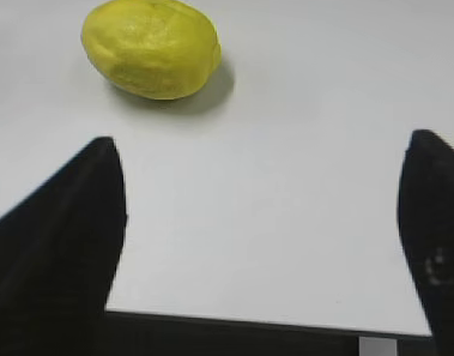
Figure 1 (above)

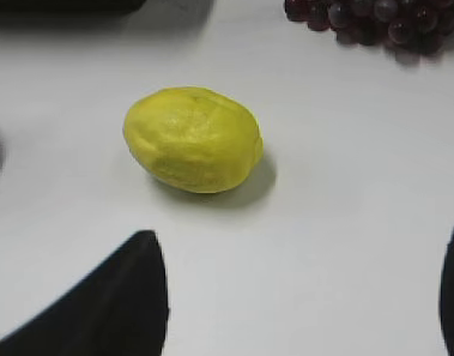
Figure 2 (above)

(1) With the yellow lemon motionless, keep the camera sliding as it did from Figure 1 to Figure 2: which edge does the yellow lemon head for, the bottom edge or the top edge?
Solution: the bottom edge
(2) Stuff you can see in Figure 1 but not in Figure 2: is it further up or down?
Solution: down
